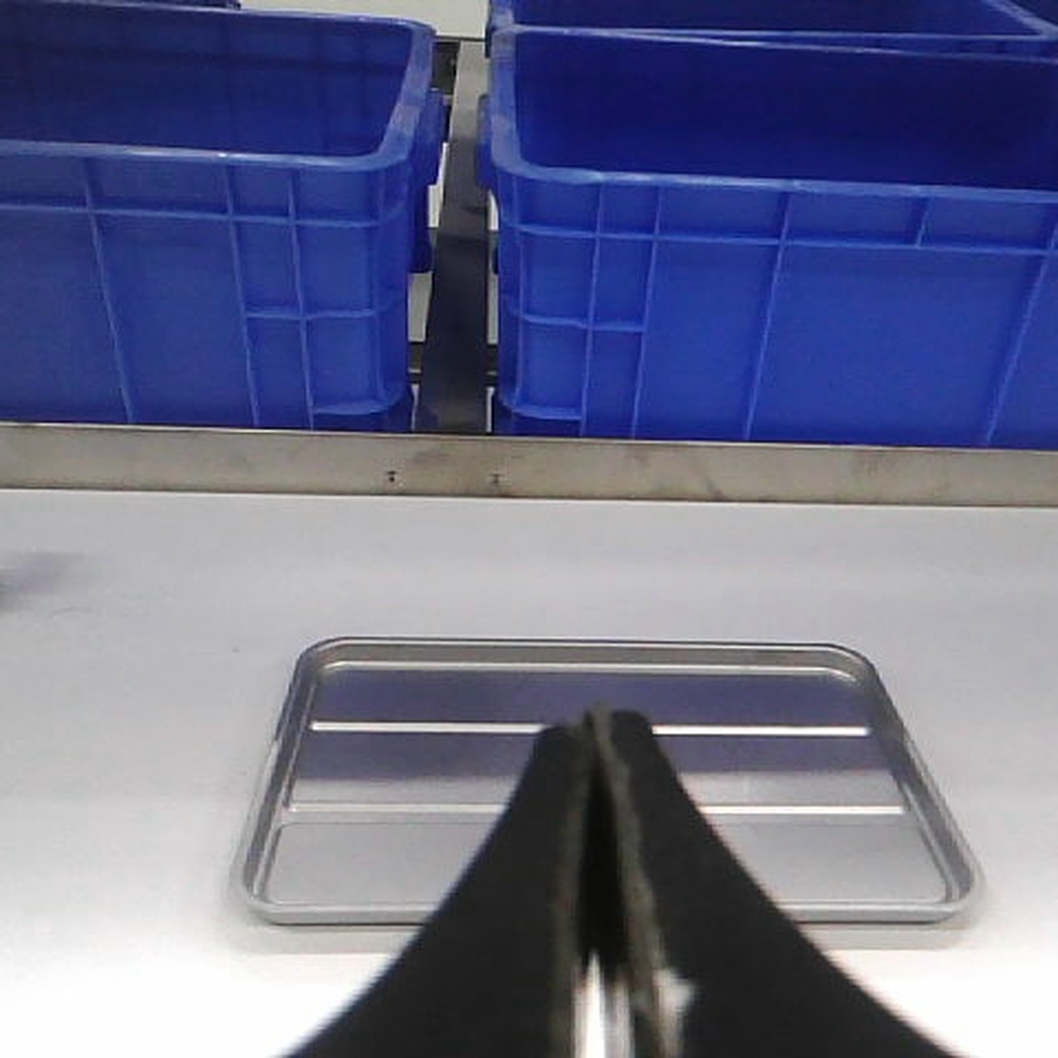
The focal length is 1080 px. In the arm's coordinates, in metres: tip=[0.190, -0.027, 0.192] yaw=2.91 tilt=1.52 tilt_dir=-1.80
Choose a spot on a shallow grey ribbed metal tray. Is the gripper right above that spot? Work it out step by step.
Shallow grey ribbed metal tray: at (402, 737)
Where the gripper would land: below the picture
Offset right in the picture ≈ -0.061 m
Offset up in the picture ≈ 0.245 m
Picture right, in the arm's axes = (cos(yaw), sin(yaw)) = (cos(2.91), sin(2.91)) = (-0.973, 0.230)
Picture up, in the arm's axes = (-sin(yaw), cos(yaw)) = (-0.230, -0.973)
Move = offset right × picture right + offset up × picture up = -0.061 × (-0.973, 0.230) + 0.245 × (-0.230, -0.973) = (0.003, -0.252) m
New position = tip + move = (0.190, -0.027) + (0.003, -0.252) = (0.193, -0.279) m
Length of the move = √(0.003² + (-0.252)²) = 0.252 m
Lined up (within 0.02 m)? 0.252 ≥ 0.02, so no
